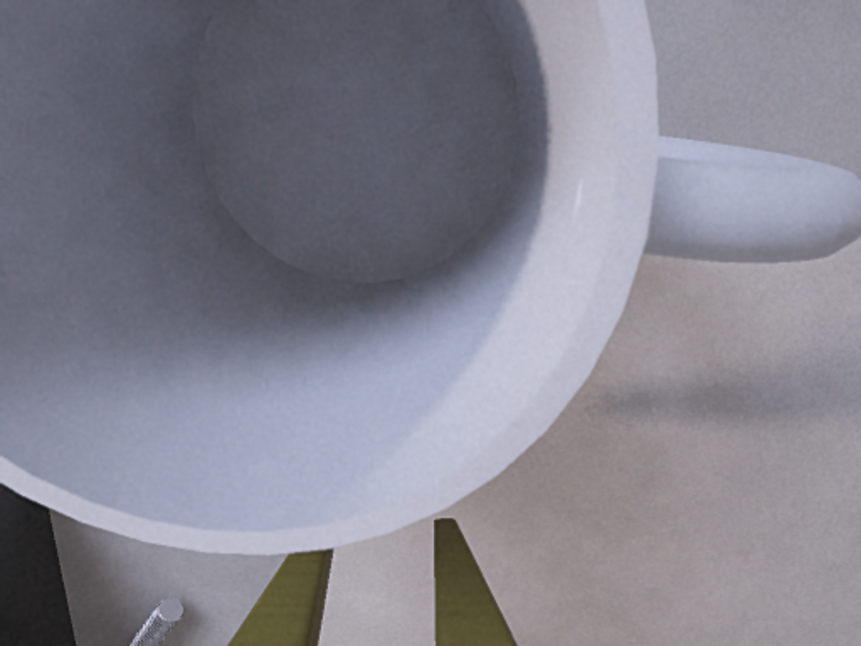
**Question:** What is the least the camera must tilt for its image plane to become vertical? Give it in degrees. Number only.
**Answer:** 68

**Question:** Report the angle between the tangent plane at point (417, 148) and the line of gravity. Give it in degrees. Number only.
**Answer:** 90

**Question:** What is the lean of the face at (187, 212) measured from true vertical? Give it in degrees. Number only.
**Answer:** 0

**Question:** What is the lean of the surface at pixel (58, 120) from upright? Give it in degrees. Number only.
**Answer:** 0

